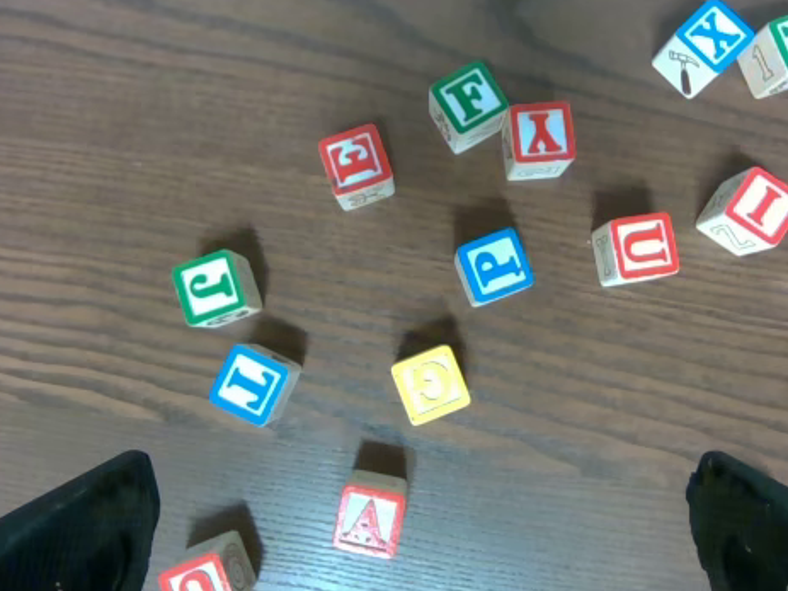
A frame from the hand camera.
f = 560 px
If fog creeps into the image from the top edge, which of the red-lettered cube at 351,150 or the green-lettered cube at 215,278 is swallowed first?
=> the red-lettered cube
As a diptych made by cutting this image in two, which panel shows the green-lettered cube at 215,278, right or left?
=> left
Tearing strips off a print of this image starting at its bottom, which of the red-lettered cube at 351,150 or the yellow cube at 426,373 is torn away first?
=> the yellow cube
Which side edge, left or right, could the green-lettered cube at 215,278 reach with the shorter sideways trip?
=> left
